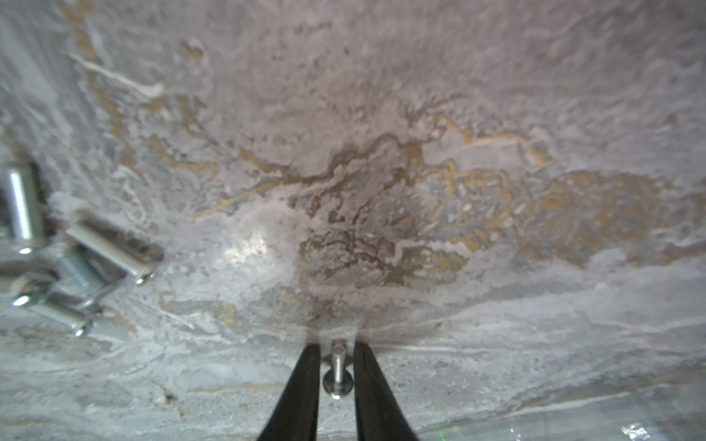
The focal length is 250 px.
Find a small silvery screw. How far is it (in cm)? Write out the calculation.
Position in the image: (337, 379)
Opposite edges: (331, 347), (341, 397)
Size in the image = sqrt((341 - 331)**2 + (397 - 347)**2) = 51 px
Real size ~ 1.9 cm
Distance from the camera = focal length * real size / size in the image = 250 * 1.9 / 51 = 9.3 cm
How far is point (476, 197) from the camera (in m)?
0.063
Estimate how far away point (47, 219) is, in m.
0.067
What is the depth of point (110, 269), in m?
0.076
